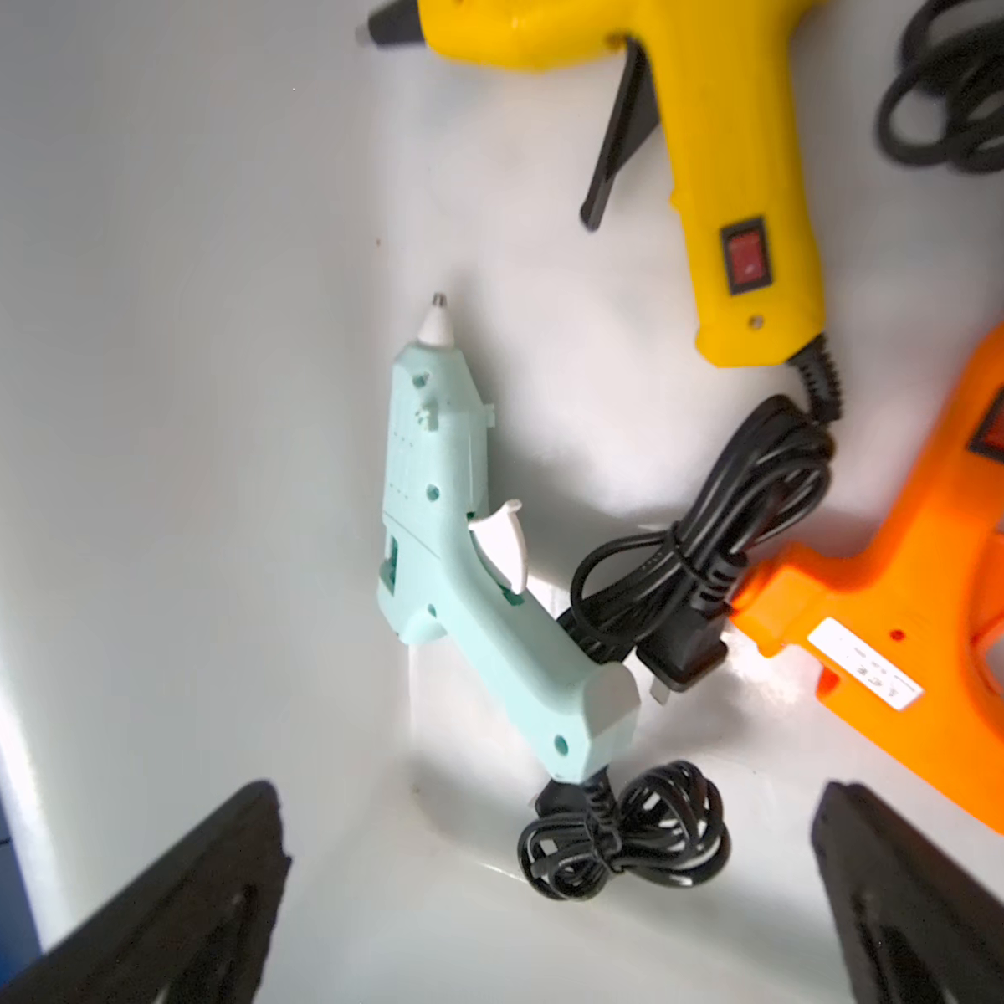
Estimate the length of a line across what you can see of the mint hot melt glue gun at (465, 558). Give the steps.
True size ≈ 12.4 cm
Opposite edges: (389, 406), (577, 783)
Size in the image = √((577 − 389)² + (783 − 406)²) = 421 px
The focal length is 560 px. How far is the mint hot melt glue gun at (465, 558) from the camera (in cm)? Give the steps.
Distance from the camera = focal length × true size ÷ size in the image = 560 × 12.4 ÷ 421 = 16.5 cm
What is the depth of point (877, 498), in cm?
16.1
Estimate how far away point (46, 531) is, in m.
0.129
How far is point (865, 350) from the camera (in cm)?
15.3
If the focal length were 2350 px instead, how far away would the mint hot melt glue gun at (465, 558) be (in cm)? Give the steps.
Distance from the camera = focal length × true size ÷ size in the image = 2350 × 12.4 ÷ 421 = 69.2 cm
